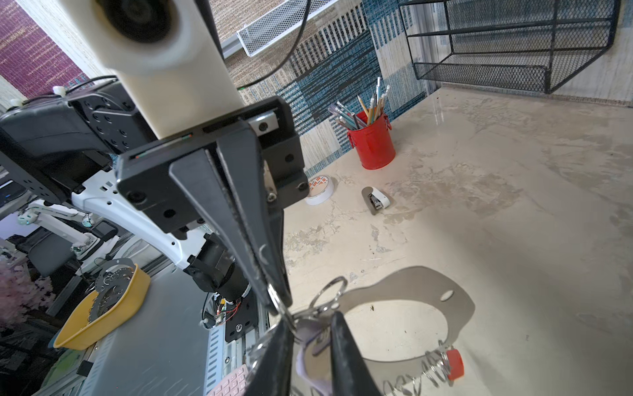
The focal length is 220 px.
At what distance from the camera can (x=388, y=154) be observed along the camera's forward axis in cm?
56.1

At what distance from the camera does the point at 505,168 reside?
1.313 feet

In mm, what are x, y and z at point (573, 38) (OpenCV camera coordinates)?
(465, -261, 395)

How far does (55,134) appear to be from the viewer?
11.25 inches

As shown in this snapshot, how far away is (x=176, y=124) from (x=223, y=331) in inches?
17.88

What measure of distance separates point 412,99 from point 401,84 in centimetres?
7.1

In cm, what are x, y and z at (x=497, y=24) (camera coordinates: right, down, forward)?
(41.4, -35.7, 49.7)

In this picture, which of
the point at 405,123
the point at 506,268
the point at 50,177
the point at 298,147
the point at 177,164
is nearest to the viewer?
the point at 177,164

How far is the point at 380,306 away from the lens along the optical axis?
1.127 ft

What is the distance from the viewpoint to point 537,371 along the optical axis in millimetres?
227

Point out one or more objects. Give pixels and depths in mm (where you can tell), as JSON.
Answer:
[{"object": "red plastic-headed key", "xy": [453, 362], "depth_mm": 257}, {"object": "key ring", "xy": [319, 309]}, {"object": "lilac plastic-headed key", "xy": [310, 338]}]

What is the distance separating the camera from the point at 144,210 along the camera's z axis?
132 mm

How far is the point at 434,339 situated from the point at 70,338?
904 millimetres

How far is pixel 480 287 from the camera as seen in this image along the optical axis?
29.8cm

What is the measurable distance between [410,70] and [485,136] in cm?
36.4

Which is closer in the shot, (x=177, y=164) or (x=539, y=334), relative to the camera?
(x=177, y=164)

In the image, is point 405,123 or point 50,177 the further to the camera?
point 405,123

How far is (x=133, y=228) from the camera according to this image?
0.38 m
